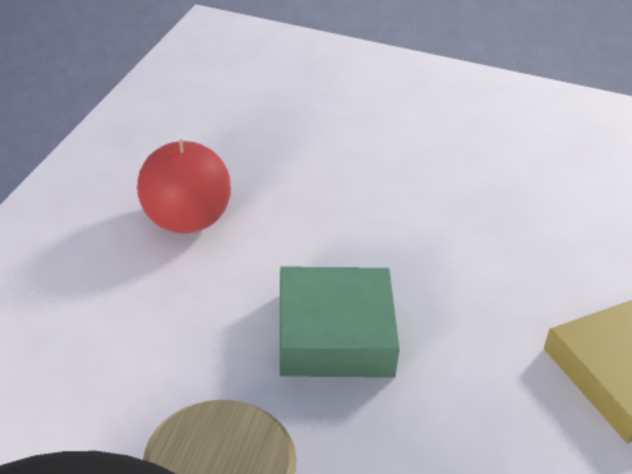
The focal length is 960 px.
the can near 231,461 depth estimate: 51.4 cm
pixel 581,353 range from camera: 60.7 cm
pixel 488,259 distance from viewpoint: 70.1 cm
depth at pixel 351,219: 73.0 cm
